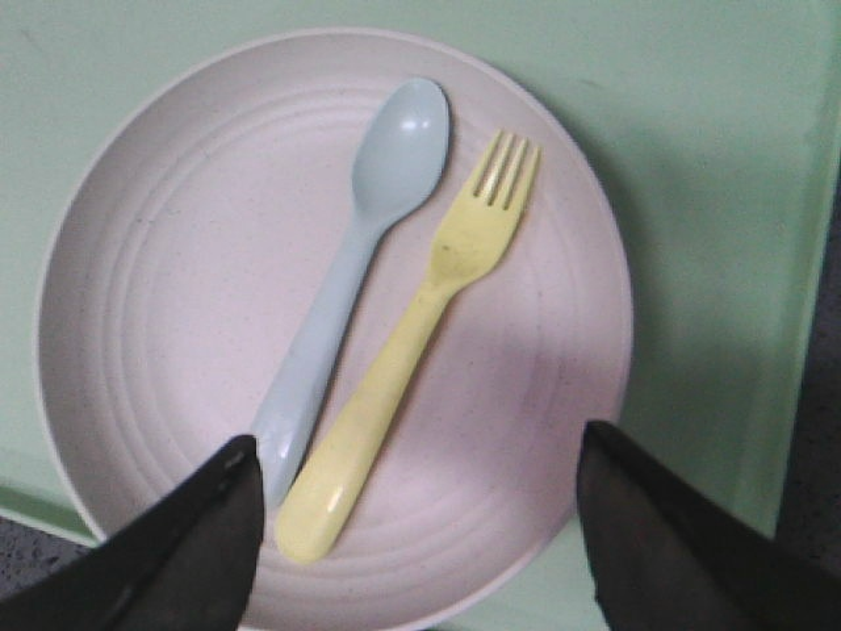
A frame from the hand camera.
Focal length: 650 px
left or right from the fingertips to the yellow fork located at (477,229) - Right
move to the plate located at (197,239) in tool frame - 8.6cm left, 0.6cm up, 13.9cm forward
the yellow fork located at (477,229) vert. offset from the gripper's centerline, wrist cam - 1.5cm up
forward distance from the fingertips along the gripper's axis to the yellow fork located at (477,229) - 12.1cm
